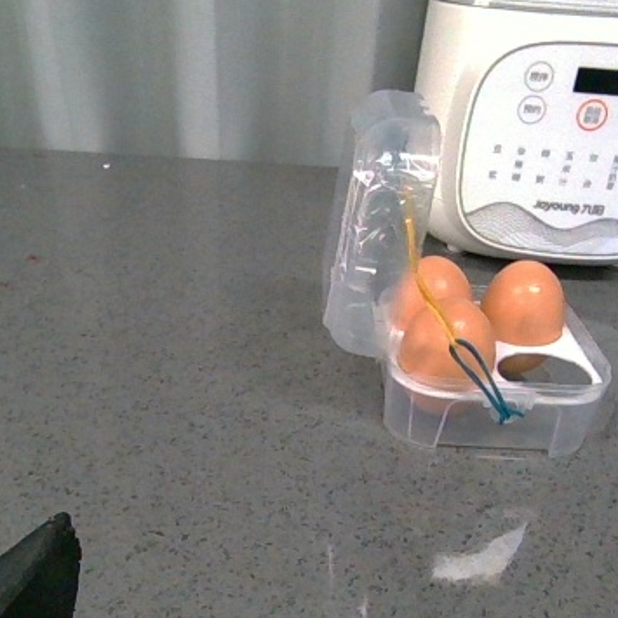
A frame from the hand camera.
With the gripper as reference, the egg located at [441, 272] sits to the right.
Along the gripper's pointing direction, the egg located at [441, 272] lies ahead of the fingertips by 24.4 cm.
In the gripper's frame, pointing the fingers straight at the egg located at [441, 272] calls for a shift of 6.1 cm right and 4.8 cm down.
